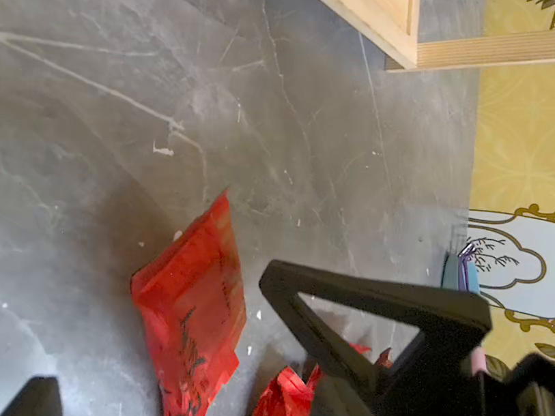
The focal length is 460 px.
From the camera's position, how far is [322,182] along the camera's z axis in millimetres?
320

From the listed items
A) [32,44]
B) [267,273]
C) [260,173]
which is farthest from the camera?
[260,173]

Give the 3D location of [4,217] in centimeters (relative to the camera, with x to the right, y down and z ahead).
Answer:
(-8.5, 0.3, 12.9)

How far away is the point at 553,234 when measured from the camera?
74.2 centimetres

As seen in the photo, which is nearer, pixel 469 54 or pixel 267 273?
pixel 267 273

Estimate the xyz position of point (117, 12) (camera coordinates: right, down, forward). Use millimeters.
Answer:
(-60, -69, 156)

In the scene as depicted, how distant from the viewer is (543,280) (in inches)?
29.31

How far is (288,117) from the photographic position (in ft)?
0.893

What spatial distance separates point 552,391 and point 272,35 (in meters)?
0.182

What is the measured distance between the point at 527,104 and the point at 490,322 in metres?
0.676

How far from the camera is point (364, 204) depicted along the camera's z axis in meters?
0.386

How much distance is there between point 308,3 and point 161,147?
151 mm

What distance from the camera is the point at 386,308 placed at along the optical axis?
18.6cm

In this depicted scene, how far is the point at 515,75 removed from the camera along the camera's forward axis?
77.1 centimetres

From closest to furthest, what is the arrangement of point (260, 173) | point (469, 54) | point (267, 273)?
point (267, 273)
point (260, 173)
point (469, 54)

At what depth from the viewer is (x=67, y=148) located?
5.73 inches

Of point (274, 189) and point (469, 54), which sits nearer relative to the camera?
point (274, 189)

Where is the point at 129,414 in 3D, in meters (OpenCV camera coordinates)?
(-0.061, 0.078, 0.188)

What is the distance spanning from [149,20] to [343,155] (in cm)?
20.2

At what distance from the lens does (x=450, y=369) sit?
7.44 inches

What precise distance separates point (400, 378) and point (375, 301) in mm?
30

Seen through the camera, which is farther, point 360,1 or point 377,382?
point 360,1
